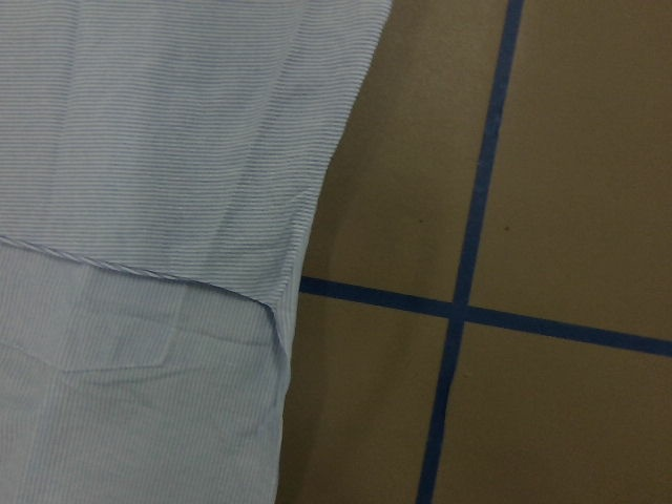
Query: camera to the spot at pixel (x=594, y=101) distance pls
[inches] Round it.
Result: 12
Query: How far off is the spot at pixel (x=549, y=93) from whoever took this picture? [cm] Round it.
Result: 31
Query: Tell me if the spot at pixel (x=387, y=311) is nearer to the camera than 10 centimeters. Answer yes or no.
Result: no
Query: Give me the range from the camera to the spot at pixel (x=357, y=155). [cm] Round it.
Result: 30
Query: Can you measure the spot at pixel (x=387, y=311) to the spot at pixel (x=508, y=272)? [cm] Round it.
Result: 8
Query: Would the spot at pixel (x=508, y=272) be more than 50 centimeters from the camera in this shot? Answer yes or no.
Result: no
